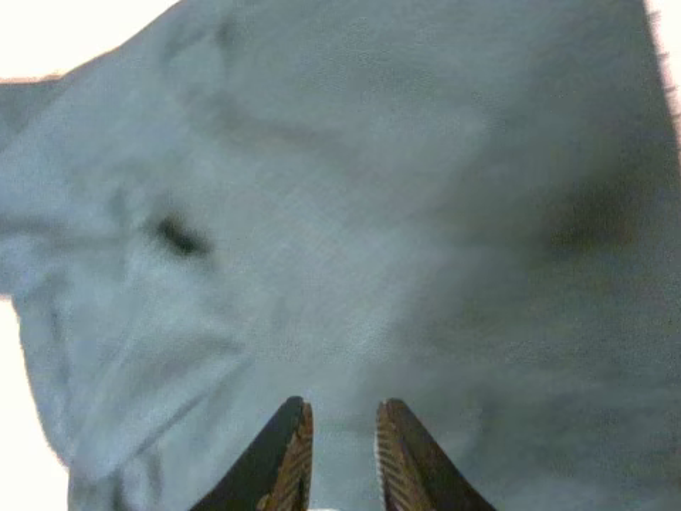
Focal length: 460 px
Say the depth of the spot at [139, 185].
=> 8.2 in
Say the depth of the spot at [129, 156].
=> 8.1 in
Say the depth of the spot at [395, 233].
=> 6.8 in
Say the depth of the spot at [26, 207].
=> 9.2 in
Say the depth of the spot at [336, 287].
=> 7.3 in
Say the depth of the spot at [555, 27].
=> 5.5 in
